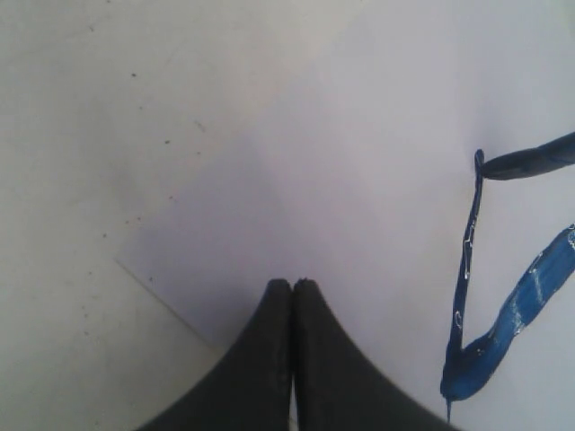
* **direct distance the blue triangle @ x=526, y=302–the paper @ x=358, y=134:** 9.6 centimetres.
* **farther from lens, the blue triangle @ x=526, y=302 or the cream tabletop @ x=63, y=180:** The blue triangle.
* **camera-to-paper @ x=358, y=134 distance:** 16.1 centimetres.
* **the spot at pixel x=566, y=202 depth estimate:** 20.3 centimetres.
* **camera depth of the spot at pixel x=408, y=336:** 15.8 centimetres.
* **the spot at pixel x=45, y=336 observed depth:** 11.0 centimetres.
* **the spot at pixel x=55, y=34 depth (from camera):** 12.1 centimetres.
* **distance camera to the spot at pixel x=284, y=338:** 8.7 centimetres.
